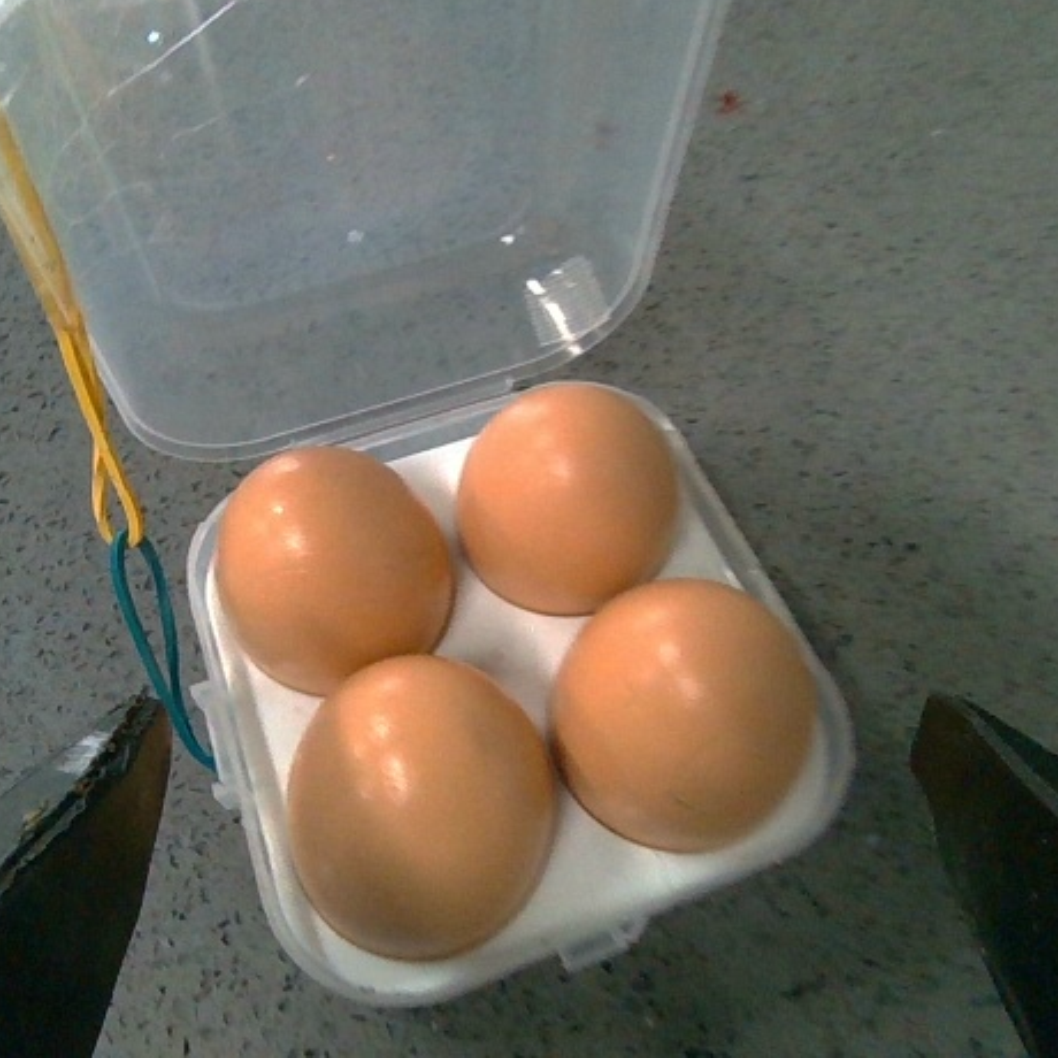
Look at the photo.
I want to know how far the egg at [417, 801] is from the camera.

About 12.7 cm.

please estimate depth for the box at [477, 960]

About 13.8 cm.

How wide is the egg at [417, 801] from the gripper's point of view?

About 4.2 cm.

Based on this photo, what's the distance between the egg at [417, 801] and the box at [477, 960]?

About 3.1 cm.

